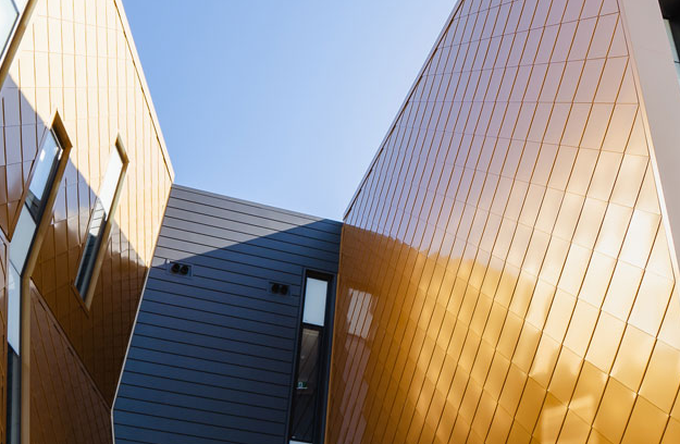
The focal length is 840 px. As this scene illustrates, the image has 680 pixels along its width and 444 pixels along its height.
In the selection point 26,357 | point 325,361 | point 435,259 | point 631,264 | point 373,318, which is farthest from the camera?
point 325,361

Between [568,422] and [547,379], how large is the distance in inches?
22.5

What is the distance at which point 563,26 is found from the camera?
873cm

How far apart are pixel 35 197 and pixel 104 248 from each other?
316 centimetres

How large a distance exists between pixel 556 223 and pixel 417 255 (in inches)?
184

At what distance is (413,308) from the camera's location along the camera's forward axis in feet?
39.9

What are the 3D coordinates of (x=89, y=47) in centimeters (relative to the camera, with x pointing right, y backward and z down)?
(-346, -1201, -244)

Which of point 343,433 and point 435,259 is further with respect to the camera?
point 343,433

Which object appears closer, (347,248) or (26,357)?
(26,357)

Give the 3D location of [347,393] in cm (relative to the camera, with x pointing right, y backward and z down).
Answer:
(15, -1476, 297)

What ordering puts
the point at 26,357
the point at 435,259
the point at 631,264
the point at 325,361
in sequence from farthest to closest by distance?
the point at 325,361 → the point at 435,259 → the point at 26,357 → the point at 631,264

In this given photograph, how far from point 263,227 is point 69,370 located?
22.7 feet

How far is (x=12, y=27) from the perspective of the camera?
940cm

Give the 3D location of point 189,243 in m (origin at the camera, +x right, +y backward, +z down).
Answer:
(-2.99, -17.30, 0.42)

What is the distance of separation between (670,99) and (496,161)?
3.45 metres

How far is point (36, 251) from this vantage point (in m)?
10.5

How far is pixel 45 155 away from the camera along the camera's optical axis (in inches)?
428

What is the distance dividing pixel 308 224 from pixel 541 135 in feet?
33.8

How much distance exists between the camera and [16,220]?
990cm

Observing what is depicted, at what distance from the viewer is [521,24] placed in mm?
10042

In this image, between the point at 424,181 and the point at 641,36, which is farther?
the point at 424,181

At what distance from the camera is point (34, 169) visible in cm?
1035

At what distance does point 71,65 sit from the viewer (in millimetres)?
11262
